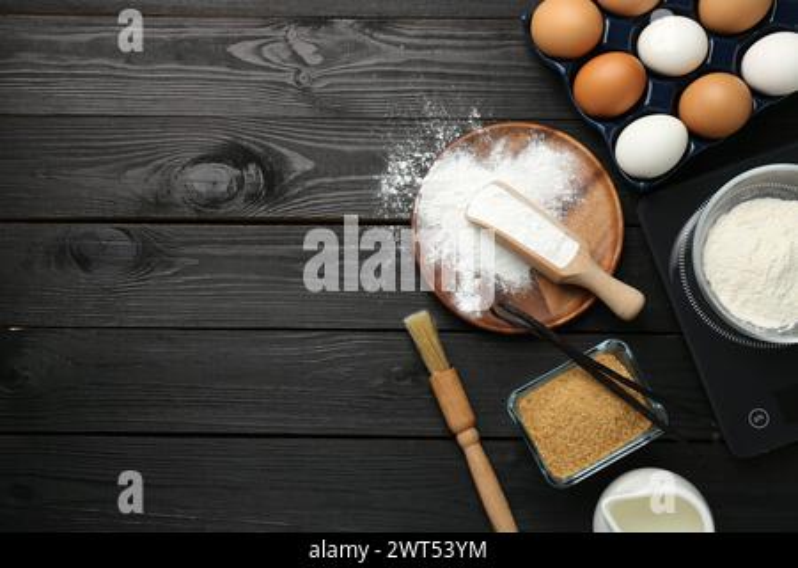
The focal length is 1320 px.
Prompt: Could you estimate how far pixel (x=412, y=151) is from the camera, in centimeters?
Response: 99.4 centimetres

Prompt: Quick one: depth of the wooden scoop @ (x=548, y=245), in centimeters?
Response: 93.9 centimetres

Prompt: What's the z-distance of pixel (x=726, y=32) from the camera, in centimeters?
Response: 94.1 centimetres

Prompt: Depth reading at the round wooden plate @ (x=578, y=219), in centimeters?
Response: 97.0 centimetres

